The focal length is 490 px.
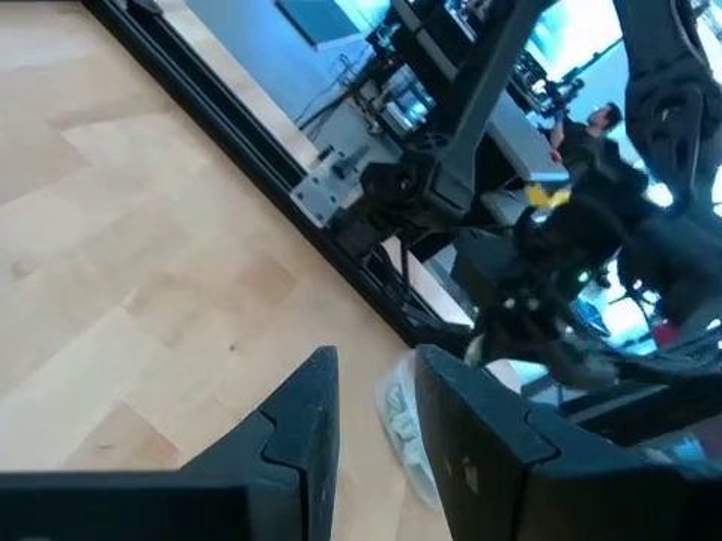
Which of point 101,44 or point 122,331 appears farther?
point 101,44

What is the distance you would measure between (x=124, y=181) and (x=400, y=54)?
0.81m

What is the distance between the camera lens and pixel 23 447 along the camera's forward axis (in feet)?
0.76

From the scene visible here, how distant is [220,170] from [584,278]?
34.0cm

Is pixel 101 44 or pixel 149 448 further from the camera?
pixel 101 44

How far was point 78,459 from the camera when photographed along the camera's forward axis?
0.812 ft

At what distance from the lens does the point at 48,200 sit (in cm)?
31.7

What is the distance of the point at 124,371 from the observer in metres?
0.29

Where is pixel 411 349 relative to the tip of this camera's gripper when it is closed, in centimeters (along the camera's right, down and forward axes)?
(5.4, 7.0, 45.2)

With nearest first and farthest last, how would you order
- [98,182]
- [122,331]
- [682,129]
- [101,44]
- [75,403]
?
[75,403] < [122,331] < [682,129] < [98,182] < [101,44]

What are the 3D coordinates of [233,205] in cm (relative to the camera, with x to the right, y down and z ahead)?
(-12.3, -6.3, 46.4)

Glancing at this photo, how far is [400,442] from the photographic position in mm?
451

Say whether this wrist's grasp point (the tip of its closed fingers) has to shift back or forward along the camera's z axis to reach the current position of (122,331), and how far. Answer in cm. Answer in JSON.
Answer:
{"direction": "forward", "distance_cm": 19.7}

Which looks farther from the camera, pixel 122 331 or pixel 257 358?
pixel 257 358

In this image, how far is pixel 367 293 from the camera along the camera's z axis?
1.779ft

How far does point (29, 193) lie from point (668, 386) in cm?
61.1

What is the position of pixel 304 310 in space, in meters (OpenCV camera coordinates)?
(-0.054, 0.038, 0.459)

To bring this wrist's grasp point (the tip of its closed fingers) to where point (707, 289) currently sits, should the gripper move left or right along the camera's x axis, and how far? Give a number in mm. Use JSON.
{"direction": "right", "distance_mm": 208}

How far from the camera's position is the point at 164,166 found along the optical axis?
0.42 metres

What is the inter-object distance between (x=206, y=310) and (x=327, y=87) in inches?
120.99

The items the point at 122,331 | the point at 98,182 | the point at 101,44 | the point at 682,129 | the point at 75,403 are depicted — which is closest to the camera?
the point at 75,403

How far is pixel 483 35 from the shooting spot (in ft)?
1.58

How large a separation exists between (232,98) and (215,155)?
89 mm

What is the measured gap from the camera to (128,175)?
384 millimetres

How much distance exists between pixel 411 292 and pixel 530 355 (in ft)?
0.71

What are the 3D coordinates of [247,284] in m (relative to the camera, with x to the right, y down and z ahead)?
(-0.099, 0.013, 0.419)

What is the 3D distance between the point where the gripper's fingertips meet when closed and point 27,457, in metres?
0.22
